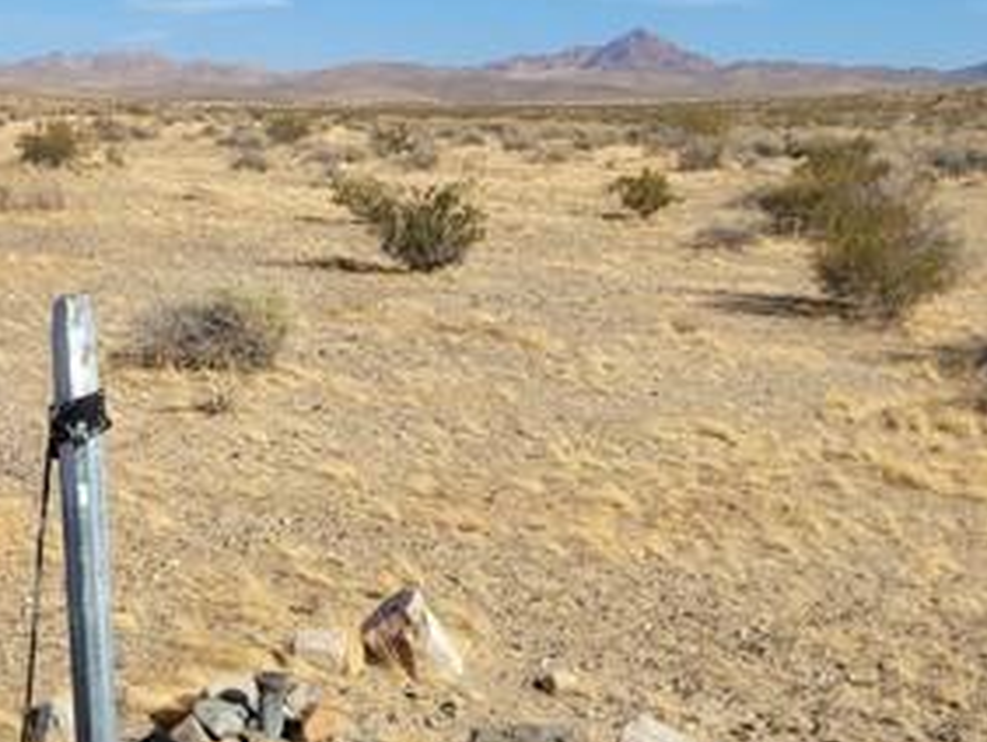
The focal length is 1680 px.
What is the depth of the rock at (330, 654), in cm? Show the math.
Opposite edges: (287, 645), (362, 655)
Actual span ~ 21.0 cm
Span in pixels = sqrt((362 - 287)**2 + (655 - 645)**2) = 76 px
Distance = focal length * actual span / span in pixels = 1680 * 21.0 / 76 = 464.2 cm
